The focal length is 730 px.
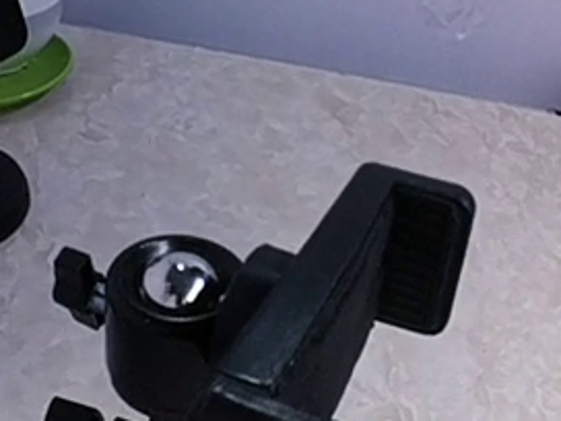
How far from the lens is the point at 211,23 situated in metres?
0.749

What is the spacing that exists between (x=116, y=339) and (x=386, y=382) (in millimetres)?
276

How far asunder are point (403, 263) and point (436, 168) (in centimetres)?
42.4

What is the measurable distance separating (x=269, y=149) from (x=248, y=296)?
0.436 metres

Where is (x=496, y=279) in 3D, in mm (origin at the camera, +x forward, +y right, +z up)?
(457, 139, -46)

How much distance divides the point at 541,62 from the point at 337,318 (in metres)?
0.667

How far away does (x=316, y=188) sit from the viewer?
0.517m

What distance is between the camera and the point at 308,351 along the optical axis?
10.5cm

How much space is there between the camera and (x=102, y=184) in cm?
49.4

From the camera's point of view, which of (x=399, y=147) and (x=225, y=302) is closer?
(x=225, y=302)

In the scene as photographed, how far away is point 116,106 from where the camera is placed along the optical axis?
578mm

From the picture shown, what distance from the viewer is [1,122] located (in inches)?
21.31

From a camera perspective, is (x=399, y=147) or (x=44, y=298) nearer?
(x=44, y=298)

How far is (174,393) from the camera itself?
12.9 centimetres

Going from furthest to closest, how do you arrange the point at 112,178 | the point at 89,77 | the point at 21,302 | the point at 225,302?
the point at 89,77 > the point at 112,178 > the point at 21,302 > the point at 225,302

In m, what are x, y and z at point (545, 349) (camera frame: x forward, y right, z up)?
(0.410, 0.156, -0.085)

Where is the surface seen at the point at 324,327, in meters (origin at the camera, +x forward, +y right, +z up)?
(0.109, 0.007, -0.018)

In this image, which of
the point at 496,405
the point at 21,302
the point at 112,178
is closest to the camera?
the point at 496,405

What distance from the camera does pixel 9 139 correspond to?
1.719ft

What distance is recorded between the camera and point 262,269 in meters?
0.121

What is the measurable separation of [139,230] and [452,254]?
13.52 inches

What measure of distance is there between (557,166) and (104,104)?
378 mm

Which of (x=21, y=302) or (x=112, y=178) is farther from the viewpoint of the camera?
(x=112, y=178)
